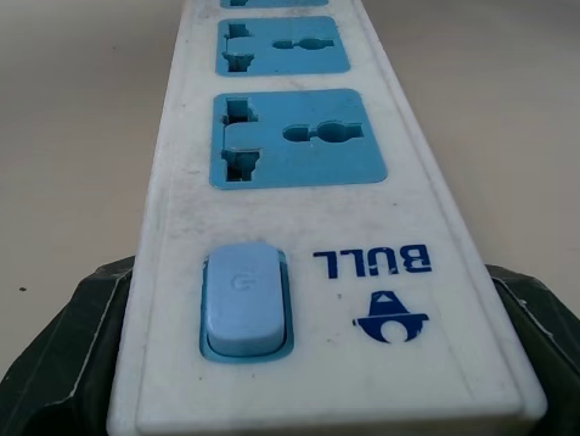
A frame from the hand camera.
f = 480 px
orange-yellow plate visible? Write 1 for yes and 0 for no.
0

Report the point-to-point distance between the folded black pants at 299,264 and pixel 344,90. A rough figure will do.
No folded black pants visible

Estimate the camera's range to pixel 231,239. A rough figure will do.
0.08 meters

